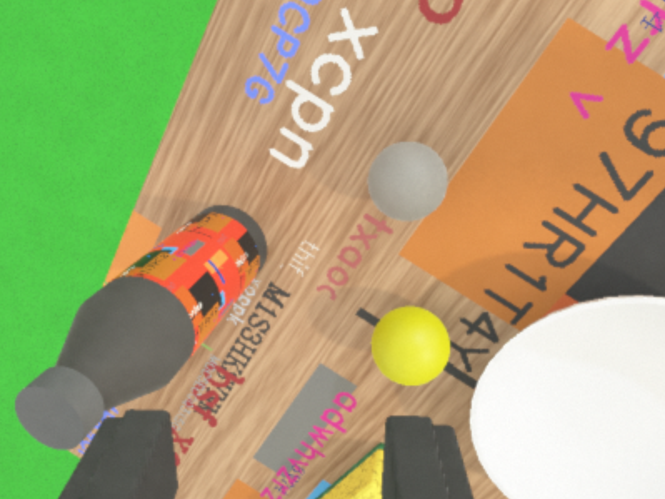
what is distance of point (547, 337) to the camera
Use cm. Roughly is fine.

32 centimetres

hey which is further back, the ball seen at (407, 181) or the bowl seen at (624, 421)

the bowl

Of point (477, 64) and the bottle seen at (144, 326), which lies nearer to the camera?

the bottle seen at (144, 326)

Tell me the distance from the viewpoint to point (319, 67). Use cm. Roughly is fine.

30 centimetres

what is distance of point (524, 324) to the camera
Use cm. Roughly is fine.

33 centimetres

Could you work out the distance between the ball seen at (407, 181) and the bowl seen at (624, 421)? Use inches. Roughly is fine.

8 inches

